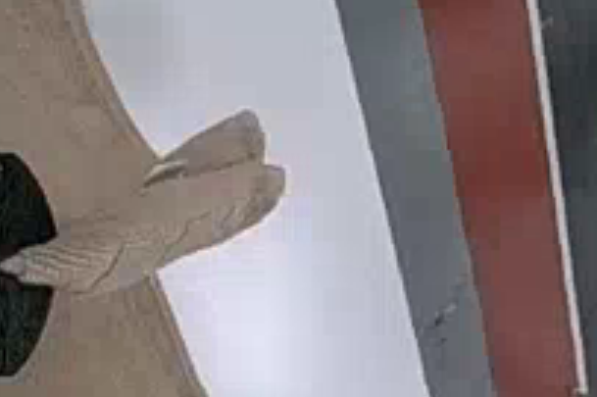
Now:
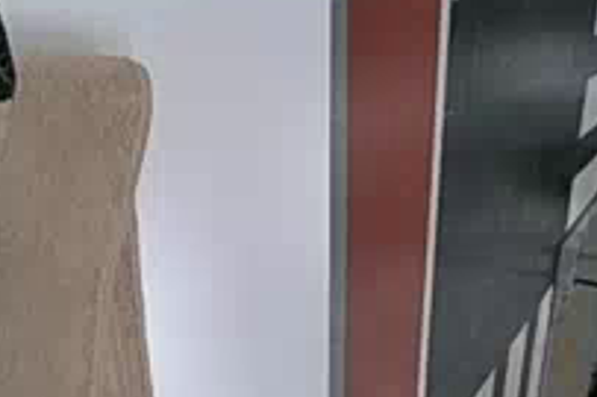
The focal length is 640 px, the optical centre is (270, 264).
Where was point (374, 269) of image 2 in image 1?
[495, 207]
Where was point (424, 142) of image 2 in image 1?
[525, 62]
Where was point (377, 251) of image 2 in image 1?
[495, 188]
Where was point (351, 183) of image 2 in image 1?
[450, 122]
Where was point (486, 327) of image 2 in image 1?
out of view
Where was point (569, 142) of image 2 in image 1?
out of view
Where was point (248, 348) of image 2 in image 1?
[289, 268]
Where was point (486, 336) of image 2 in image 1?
out of view
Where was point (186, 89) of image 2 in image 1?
out of view
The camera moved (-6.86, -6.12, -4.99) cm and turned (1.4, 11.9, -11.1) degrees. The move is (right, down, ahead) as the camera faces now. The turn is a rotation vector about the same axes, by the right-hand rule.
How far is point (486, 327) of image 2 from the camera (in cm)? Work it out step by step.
Match in image 1: out of view, so can't triangulate
Depth by eye ≈ 446.9 cm
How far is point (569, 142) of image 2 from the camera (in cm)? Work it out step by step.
Match in image 1: out of view, so can't triangulate
Depth by eye ≈ 562.3 cm
